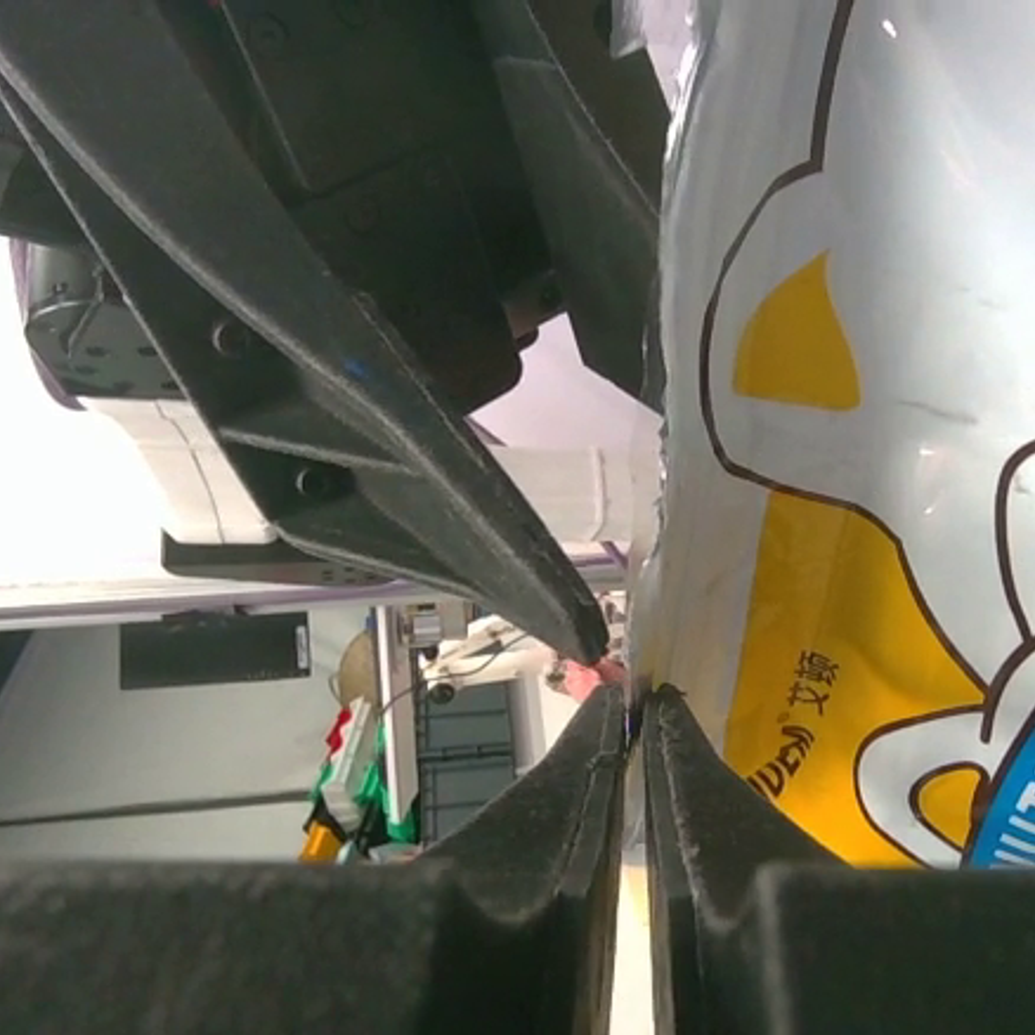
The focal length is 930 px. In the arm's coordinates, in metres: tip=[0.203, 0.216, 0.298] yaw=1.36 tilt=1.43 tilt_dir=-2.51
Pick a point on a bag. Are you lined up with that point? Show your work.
Bag: at (1029, 556)
Where the gripper would land if lowered vertically: (953, 683)
Error right in the image ~ 0.010 m
Error up in the image ~ 0.024 m
Image right, in the arm's axes = (cos(yaw), sin(yaw)) = (cos(1.36), sin(1.36)) = (0.209, 0.978)
Image up, in the arm's axes = (-sin(yaw), cos(yaw)) = (-0.978, 0.209)
Move = error right * image right + error up * image up = 0.010 * (0.209, 0.978) + 0.024 * (-0.978, 0.209) = (-0.021, 0.015) m
Target = tip + move = (0.203, 0.216) + (-0.021, 0.015) = (0.182, 0.231) m
Distance to move = sqrt((-0.021)**2 + 0.015**2) = 0.026 m
Lined up (within 0.02 m)? 0.026 >= 0.02, so no
